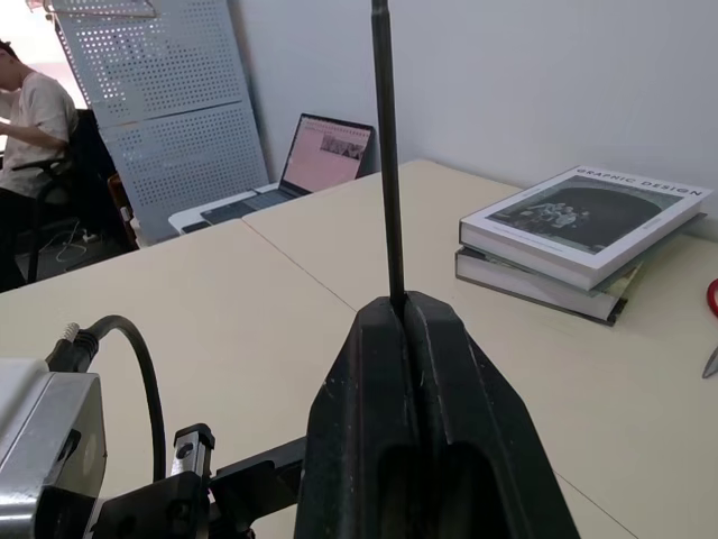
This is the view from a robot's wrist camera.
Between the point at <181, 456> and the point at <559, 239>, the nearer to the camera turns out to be the point at <181, 456>.
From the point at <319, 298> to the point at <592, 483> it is 31.2 cm.
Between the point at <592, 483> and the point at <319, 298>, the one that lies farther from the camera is the point at <319, 298>.
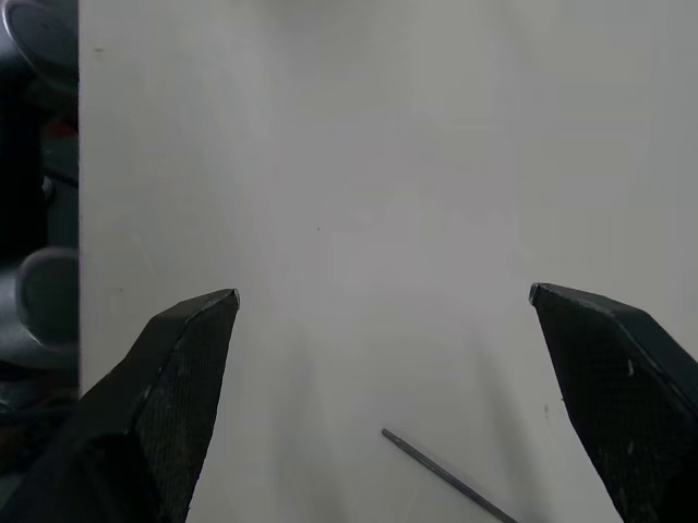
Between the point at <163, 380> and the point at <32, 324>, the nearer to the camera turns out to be the point at <163, 380>.
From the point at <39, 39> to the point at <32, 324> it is 23.8 cm.
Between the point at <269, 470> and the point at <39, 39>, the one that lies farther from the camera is the point at <39, 39>.
